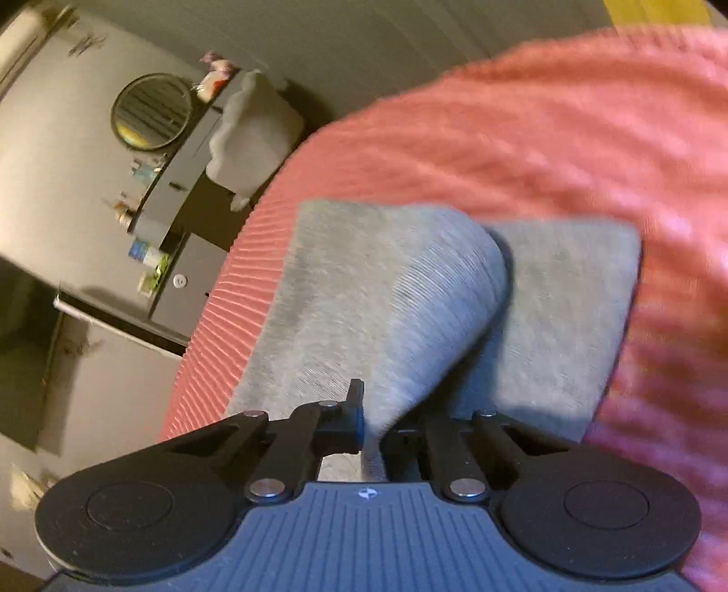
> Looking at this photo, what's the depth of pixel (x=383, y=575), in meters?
0.040 m
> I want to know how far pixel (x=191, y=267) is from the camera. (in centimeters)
128.0 cm
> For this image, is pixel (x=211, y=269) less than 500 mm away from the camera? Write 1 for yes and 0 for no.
0
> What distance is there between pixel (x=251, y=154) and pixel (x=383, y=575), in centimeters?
132.1 cm
